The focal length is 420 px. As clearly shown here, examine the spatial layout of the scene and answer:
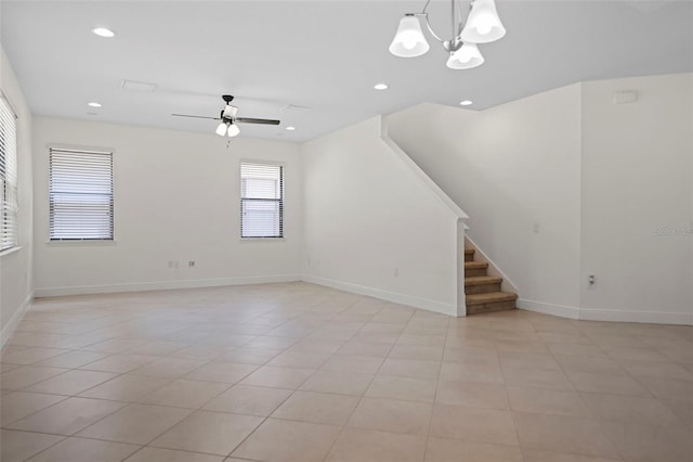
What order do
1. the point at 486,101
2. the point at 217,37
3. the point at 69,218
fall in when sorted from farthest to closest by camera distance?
the point at 69,218
the point at 486,101
the point at 217,37

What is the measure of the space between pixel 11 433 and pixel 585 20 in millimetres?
4673

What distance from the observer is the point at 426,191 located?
550 centimetres

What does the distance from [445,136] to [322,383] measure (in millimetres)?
5002

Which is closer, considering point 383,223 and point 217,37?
point 217,37

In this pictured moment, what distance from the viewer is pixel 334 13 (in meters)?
3.18

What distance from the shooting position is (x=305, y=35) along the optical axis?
140 inches

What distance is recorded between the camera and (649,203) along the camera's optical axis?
4707 mm

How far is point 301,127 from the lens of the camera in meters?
7.03

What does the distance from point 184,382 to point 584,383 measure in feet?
9.20

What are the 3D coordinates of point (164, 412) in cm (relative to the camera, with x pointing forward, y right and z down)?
(246, -107, 106)

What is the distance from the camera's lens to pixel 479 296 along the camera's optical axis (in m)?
5.42

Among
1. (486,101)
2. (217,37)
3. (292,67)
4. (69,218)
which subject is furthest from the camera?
(69,218)

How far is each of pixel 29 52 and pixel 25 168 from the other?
213cm

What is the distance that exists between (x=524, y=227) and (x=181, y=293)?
533 centimetres

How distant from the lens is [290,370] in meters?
3.19

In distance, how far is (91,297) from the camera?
6406 millimetres

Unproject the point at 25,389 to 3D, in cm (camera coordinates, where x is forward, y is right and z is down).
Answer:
(280, -214, 106)

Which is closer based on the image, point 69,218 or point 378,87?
point 378,87

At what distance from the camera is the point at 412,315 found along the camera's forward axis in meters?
5.16

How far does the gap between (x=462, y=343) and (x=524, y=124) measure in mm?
3130

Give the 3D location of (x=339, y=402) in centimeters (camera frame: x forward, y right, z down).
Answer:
(261, -4, 106)
